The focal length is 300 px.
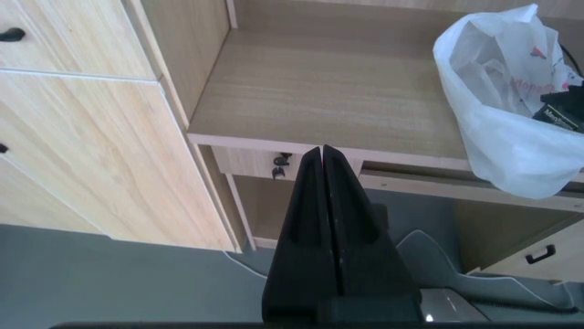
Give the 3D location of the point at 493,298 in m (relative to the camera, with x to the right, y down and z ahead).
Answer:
(0.690, 0.443, 1.009)

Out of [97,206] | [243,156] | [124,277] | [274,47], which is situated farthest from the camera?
[124,277]

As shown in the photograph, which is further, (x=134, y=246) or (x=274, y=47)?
(x=134, y=246)

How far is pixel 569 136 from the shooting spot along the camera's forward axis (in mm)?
389

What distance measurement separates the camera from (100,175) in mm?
654

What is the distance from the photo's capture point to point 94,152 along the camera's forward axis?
22.68 inches

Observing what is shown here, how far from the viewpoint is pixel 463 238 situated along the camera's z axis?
108.5 cm

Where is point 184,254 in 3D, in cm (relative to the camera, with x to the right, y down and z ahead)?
(-38.9, 31.6, 109.3)

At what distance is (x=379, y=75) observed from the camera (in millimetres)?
599

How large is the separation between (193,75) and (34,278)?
1.055m

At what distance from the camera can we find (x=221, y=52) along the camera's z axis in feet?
2.051

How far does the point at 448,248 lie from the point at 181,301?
973 mm

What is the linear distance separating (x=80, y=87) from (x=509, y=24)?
27.34 inches

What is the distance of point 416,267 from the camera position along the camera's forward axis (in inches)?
41.96

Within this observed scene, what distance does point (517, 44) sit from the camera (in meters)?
0.536

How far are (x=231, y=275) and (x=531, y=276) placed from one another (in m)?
0.993

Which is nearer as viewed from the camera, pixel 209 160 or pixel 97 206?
pixel 209 160

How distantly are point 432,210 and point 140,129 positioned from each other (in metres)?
1.091

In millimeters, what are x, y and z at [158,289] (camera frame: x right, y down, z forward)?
(-456, 416, 1023)

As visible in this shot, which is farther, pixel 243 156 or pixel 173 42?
pixel 243 156

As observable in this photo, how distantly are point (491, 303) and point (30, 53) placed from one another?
1335 mm

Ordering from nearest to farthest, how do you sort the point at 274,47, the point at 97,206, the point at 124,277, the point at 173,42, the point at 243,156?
the point at 173,42
the point at 243,156
the point at 274,47
the point at 97,206
the point at 124,277

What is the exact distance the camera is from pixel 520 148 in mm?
412
